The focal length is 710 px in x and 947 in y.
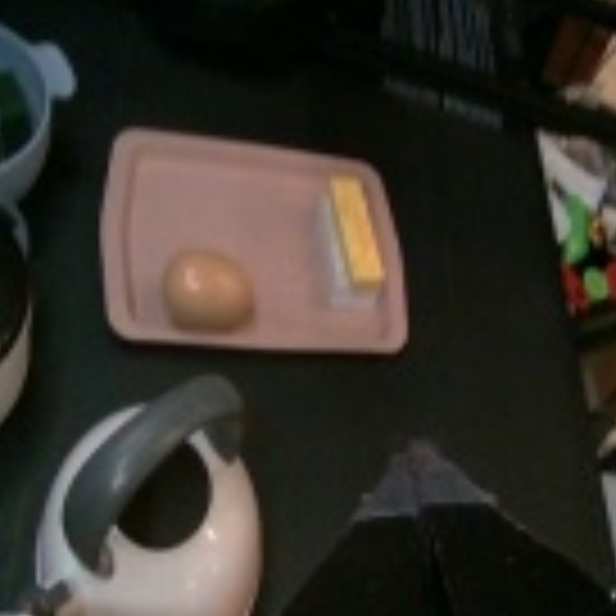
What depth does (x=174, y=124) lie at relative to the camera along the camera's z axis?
0.599 meters

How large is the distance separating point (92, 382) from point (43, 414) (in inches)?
1.27

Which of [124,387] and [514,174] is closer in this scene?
[124,387]

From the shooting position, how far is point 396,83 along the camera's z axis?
691mm

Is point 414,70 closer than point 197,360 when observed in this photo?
No

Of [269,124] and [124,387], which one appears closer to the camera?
[124,387]

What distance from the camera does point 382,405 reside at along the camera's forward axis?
502 millimetres

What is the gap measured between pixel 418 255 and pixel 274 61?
193 mm

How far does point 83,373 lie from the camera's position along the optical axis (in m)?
0.466

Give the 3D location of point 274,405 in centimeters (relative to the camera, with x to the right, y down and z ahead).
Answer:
(-2.2, 5.0, 48.2)

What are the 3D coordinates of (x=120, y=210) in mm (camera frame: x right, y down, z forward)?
(-133, -51, 535)

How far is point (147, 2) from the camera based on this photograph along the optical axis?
0.651 m

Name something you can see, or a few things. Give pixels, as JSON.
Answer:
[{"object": "kettle", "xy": [147, 545]}]

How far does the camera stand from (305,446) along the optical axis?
47.2 centimetres

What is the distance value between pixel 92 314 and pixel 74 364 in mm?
33

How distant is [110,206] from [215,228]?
73mm

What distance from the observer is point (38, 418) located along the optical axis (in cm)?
44.5

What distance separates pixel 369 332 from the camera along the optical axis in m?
0.529
